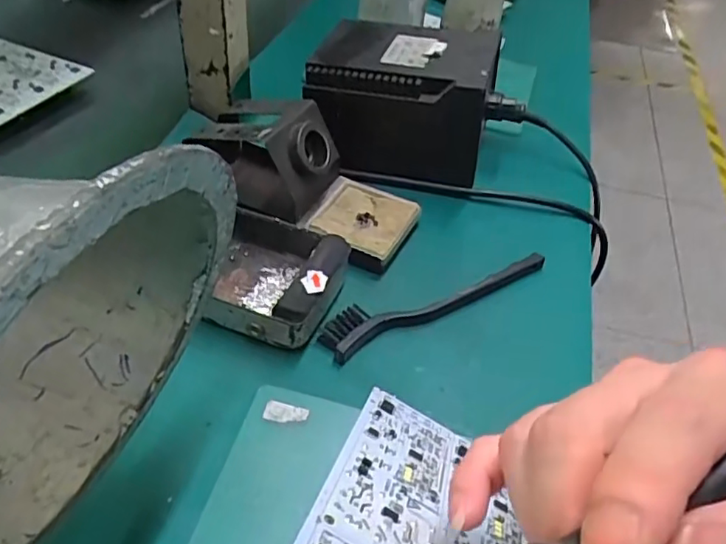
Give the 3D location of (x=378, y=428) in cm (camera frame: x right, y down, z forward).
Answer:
(0.7, 7.0, 26.3)

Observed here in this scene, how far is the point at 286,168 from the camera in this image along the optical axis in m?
0.392

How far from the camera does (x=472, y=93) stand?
0.424 meters

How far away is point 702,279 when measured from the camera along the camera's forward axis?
1527 millimetres

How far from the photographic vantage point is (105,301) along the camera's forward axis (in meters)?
0.252

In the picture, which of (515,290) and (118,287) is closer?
(118,287)

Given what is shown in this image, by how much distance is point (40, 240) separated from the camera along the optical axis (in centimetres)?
12.1

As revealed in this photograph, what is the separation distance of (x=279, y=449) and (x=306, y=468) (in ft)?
0.059

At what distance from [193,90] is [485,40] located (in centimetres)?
24.4

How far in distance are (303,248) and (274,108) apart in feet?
0.352

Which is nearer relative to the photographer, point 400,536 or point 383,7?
point 400,536

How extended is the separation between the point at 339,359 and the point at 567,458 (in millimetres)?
198

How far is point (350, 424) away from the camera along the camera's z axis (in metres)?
0.310

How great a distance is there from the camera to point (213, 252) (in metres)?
0.241

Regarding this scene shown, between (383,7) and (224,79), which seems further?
(383,7)

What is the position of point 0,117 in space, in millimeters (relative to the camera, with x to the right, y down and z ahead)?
(-289, -123, 469)

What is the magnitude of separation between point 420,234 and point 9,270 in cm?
38.8

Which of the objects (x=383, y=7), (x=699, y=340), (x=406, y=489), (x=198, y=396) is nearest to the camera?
(x=406, y=489)

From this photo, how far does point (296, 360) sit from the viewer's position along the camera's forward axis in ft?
1.128

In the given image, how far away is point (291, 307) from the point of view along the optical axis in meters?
0.323

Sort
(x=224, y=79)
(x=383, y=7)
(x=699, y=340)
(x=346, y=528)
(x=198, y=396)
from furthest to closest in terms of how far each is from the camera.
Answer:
(x=699, y=340) > (x=383, y=7) > (x=224, y=79) > (x=198, y=396) > (x=346, y=528)

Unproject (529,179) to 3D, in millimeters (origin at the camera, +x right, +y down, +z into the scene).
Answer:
(145, -80, 511)

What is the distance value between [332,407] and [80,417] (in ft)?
0.406
